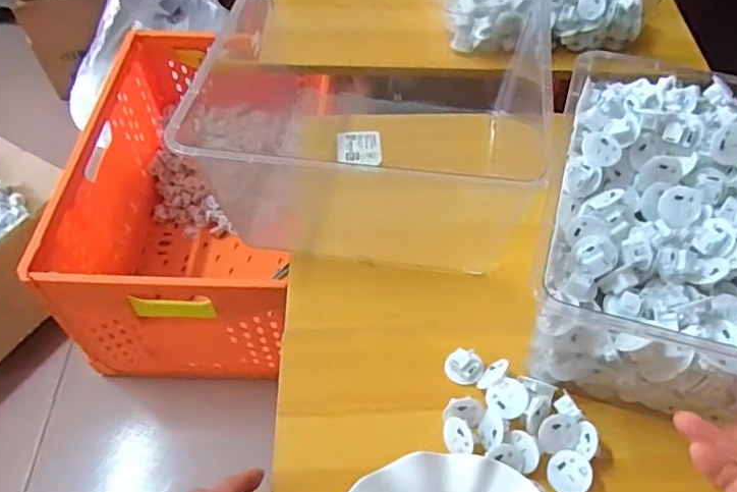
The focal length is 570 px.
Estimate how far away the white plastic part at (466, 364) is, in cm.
49.1
